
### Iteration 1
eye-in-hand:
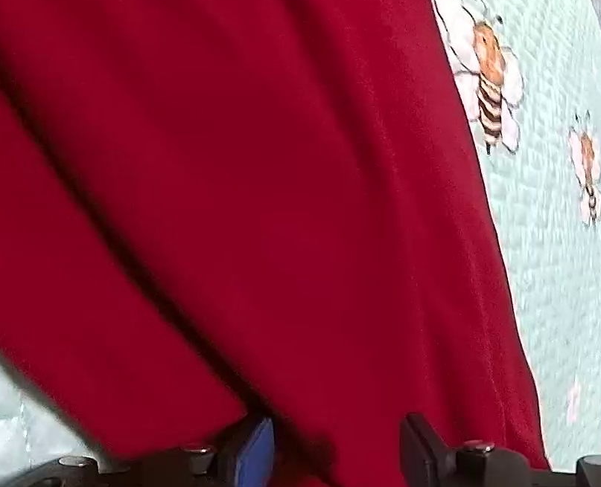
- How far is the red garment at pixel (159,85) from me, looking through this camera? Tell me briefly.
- Depth: 11.8 centimetres.

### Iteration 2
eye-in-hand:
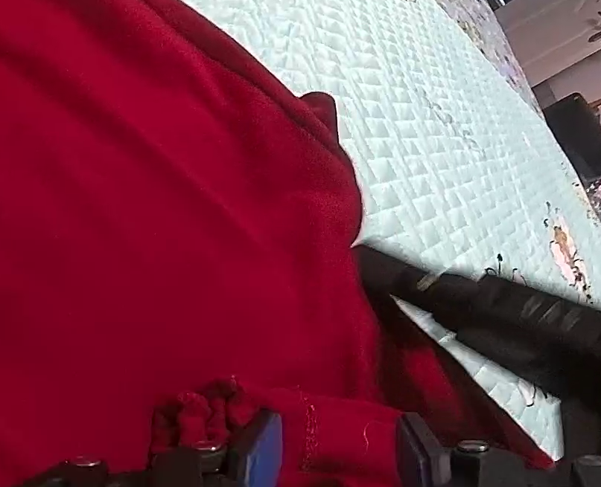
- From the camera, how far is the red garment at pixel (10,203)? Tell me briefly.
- The camera is 13.1 centimetres from the red garment at pixel (10,203).
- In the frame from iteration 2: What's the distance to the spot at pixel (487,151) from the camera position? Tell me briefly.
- About 57.2 centimetres from the camera.
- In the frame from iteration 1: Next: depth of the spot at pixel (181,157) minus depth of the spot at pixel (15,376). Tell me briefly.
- 2.6 centimetres.
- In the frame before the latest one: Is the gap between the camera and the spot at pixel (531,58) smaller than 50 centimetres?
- Yes
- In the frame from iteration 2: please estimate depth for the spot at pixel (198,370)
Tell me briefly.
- The spot at pixel (198,370) sits about 15.7 centimetres away.
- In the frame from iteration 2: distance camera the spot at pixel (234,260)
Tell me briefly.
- That's 18.4 centimetres.
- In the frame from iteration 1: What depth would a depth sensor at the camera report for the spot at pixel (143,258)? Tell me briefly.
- Depth: 11.6 centimetres.
